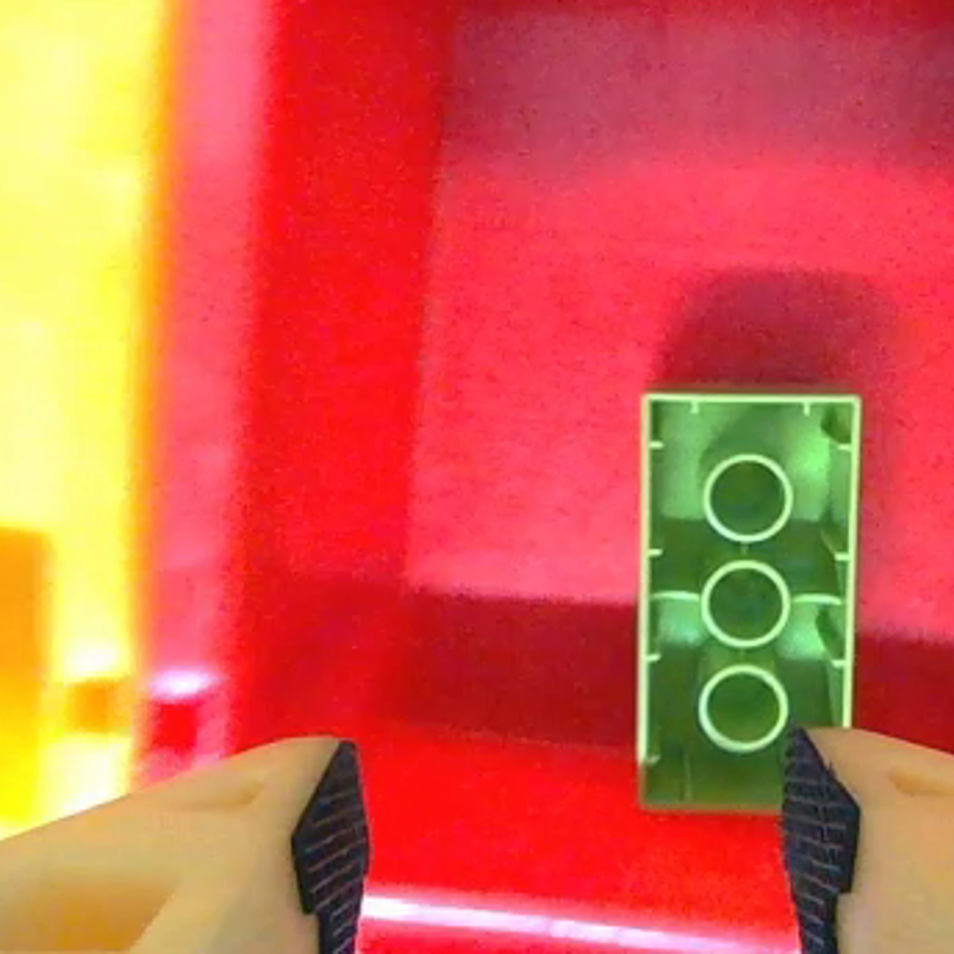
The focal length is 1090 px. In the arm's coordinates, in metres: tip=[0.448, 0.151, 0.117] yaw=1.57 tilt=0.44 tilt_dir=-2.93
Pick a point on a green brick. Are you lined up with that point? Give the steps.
Green brick: pixel (750, 600)
Spot straight below the gripper: (621, 574)
Error right in the image ≈ 0.020 m
Error up in the image ≈ 0.000 m
Image right, in the arm's axes = (cos(yaw), sin(yaw)) = (cos(1.57), sin(1.57)) = (0.001, 1.000)
Image up, in the arm's axes = (-sin(yaw), cos(yaw)) = (-1.000, 0.001)
Move = error right · image right + error up · image up = 0.020 · (0.001, 1.000) + 0.000 · (-1.000, 0.001) = (0.000, 0.020) m
New position = tip + move = (0.448, 0.151) + (0.000, 0.020) = (0.448, 0.171) m
Distance to move = √(0.000² + 0.020²) = 0.02000 m
Lined up (within 0.02 m)? 0.02000 ≥ 0.02, so no
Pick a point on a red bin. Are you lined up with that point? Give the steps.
Red bin: pixel (289, 262)
Spot straight below the gripper: (621, 574)
Error right in the image ≈ -0.032 m
Error up in the image ≈ 0.048 m
Image right, in the arm's axes = (cos(yaw), sin(yaw)) = (cos(1.57), sin(1.57)) = (0.001, 1.000)
Image up, in the arm's axes = (-sin(yaw), cos(yaw)) = (-1.000, 0.001)
Move = error right · image right + error up · image up = -0.032 · (0.001, 1.000) + 0.048 · (-1.000, 0.001) = (-0.048, -0.032) m
New position = tip + move = (0.448, 0.151) + (-0.048, -0.032) = (0.400, 0.119) m
Distance to move = √((-0.048)² + (-0.032)²) = 0.058 m
Lined up (within 0.02 m)? 0.058 ≥ 0.02, so no
